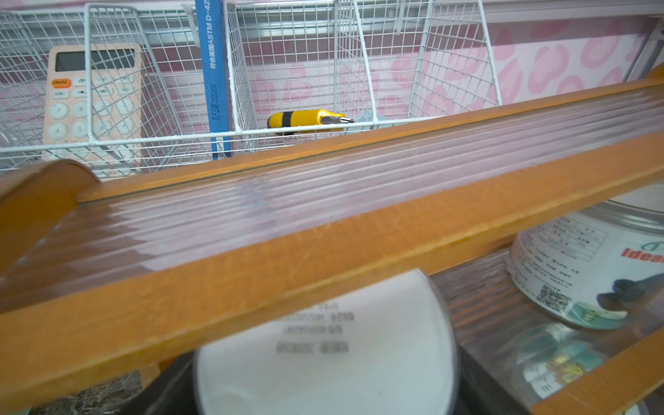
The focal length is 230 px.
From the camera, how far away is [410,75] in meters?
0.33

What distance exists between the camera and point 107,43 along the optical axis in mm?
233

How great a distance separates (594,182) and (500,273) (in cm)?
16.9

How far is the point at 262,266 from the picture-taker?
6.3cm

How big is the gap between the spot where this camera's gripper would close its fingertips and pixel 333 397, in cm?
3.8

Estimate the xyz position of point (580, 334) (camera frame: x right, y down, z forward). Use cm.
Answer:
(19.3, 9.0, 17.4)

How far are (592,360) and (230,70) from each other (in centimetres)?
32.5

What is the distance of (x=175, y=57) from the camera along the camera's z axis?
0.26 meters

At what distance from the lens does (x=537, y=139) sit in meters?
0.12

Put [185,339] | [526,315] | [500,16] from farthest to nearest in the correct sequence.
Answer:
[500,16] → [526,315] → [185,339]

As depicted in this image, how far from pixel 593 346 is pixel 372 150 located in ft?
0.69

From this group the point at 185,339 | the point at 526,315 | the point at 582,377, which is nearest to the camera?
the point at 185,339

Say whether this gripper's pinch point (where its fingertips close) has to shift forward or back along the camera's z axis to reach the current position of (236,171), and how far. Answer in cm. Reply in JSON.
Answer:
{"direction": "forward", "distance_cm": 2.8}

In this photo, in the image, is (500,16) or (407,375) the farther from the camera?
(500,16)

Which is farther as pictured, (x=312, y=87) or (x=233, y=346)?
(x=312, y=87)

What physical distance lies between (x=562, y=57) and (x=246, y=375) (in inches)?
21.46

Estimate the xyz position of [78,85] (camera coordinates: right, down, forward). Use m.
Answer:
(-0.234, -0.109, 0.220)

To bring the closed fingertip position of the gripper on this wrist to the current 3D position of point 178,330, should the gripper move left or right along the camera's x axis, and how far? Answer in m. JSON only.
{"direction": "left", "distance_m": 0.032}

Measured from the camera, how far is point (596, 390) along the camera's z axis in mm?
145

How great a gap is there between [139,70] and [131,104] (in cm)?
3.7

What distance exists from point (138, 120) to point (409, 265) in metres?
0.27

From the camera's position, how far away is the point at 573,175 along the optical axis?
8.9cm

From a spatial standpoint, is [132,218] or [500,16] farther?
[500,16]

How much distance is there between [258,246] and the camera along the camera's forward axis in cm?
6.8

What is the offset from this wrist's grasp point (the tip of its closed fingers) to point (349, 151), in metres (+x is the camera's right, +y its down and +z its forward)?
(0.014, -0.080, 0.038)

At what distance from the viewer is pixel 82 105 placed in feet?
0.71

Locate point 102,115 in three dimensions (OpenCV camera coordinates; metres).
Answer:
(-0.197, -0.076, 0.206)
